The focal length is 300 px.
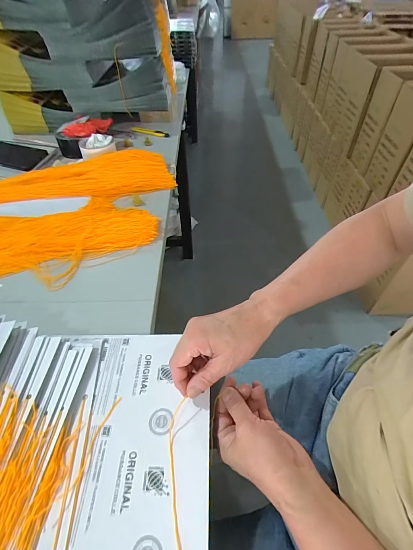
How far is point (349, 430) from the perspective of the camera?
1.044ft

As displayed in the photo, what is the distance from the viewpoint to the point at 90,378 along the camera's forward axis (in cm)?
36.6

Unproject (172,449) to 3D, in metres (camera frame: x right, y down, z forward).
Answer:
(-0.036, 0.186, 0.316)

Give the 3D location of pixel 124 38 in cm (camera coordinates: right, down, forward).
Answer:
(-19.6, -57.0, 71.4)

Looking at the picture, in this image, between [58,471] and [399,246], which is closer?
[58,471]

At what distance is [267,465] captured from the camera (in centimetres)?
27.9

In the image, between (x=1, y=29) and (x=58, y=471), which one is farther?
(x=1, y=29)

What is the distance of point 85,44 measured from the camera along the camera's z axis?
73.4 cm

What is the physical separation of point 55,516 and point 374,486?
0.979 feet

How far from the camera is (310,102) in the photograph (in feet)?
6.411

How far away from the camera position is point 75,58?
0.744 metres

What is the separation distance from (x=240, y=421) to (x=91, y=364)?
0.196 meters

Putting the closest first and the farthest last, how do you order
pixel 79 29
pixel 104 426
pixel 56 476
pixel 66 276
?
1. pixel 56 476
2. pixel 104 426
3. pixel 66 276
4. pixel 79 29

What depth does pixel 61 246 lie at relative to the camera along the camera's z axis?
0.524m

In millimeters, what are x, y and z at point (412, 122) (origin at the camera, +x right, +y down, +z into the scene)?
(720, -533, 1038)

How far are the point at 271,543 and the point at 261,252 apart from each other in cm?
139.6

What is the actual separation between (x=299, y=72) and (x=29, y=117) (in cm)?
196.8

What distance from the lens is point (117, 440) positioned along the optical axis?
322 millimetres

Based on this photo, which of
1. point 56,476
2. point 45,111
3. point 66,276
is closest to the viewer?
point 56,476

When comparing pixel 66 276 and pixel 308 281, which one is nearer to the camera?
pixel 308 281

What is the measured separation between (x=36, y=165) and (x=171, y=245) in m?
0.801

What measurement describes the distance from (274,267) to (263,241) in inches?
6.33

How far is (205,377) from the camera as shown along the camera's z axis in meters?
0.322
